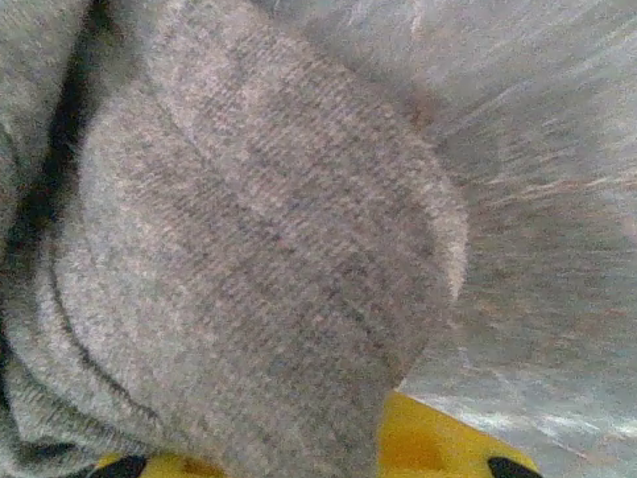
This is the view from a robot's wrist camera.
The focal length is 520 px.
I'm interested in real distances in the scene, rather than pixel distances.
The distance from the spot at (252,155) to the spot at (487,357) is 7.7 cm.
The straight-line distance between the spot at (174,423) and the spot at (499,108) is 8.7 cm.
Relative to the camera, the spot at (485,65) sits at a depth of 10.7 cm.
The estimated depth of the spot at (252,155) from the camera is 7.3 cm.
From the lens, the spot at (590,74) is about 10.1 cm away.
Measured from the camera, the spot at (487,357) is 11.9 cm away.
